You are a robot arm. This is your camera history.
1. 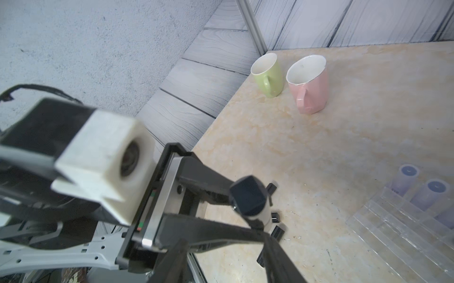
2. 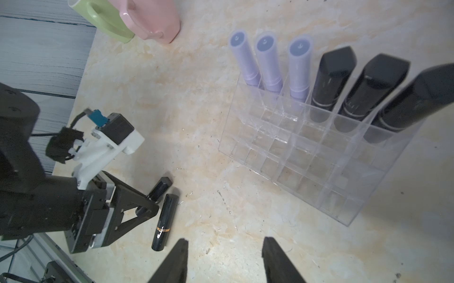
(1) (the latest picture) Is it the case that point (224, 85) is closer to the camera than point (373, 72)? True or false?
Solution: false
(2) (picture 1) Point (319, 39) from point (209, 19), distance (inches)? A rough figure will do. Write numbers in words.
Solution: fourteen inches
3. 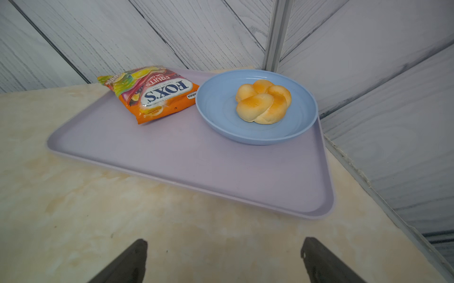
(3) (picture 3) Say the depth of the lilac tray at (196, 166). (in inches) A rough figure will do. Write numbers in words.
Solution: eight inches
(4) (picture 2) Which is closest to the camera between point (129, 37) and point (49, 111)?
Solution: point (129, 37)
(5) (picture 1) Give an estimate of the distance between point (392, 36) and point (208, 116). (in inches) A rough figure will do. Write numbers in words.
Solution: twenty-two inches
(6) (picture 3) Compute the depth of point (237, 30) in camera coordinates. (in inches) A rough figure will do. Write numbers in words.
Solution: fourteen inches
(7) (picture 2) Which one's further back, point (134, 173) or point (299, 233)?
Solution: point (134, 173)
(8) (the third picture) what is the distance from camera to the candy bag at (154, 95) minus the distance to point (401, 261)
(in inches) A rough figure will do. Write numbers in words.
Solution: four inches
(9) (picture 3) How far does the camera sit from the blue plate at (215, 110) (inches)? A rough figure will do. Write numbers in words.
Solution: ten inches
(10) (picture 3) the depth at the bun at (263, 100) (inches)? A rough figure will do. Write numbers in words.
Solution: nine inches
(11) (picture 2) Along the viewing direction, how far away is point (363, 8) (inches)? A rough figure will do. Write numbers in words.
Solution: seven inches
